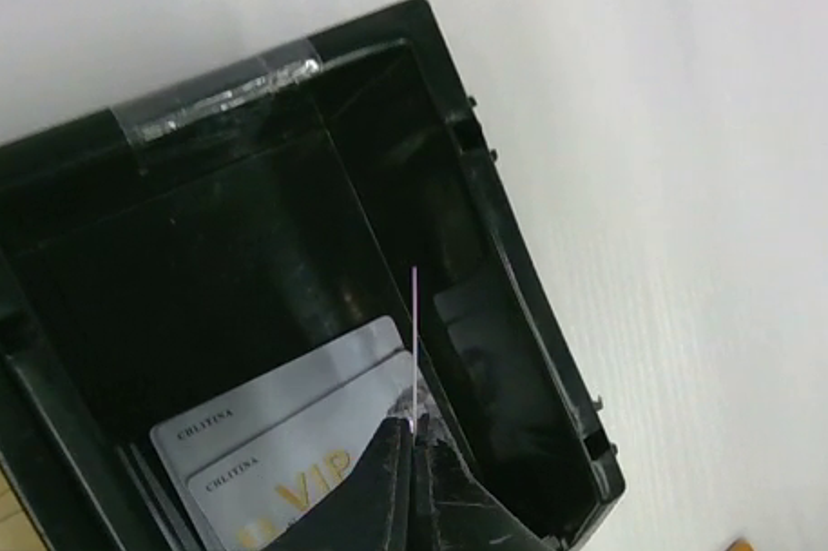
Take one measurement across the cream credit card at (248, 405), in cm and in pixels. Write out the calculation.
Physical span: about 8.6 cm
Edge pixels: (161, 460), (388, 319)
Apparent span = sqrt((388 - 161)^2 + (460 - 319)^2) = 267 px
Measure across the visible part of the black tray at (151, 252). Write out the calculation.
Physical span: about 11.7 cm
Edge pixels: (56, 438), (524, 247)
Apparent span = sqrt((524 - 56)^2 + (438 - 247)^2) = 505 px
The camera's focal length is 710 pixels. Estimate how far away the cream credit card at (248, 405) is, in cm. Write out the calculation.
Distance = focal length * physical span / apparent span = 710 * 8.6 / 267 = 22.9 cm
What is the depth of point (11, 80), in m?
0.208
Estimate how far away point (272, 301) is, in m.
0.233
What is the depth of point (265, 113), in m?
0.174
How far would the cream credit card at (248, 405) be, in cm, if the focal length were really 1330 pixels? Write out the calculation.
Distance = focal length * physical span / apparent span = 1330 * 8.6 / 267 = 42.8 cm
